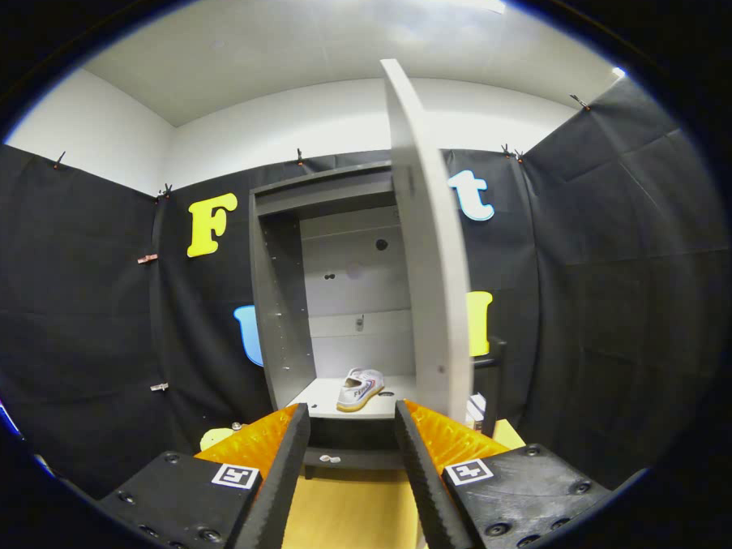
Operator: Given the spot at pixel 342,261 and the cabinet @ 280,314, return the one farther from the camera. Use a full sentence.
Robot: Between the cabinet @ 280,314 and the spot at pixel 342,261, the one that lies farther from the camera is the spot at pixel 342,261.
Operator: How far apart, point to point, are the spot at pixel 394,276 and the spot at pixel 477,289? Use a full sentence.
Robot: The spot at pixel 477,289 lies at a distance from the spot at pixel 394,276 of about 446 mm.
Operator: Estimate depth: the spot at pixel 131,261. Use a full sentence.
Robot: The spot at pixel 131,261 is at a depth of 799 mm.
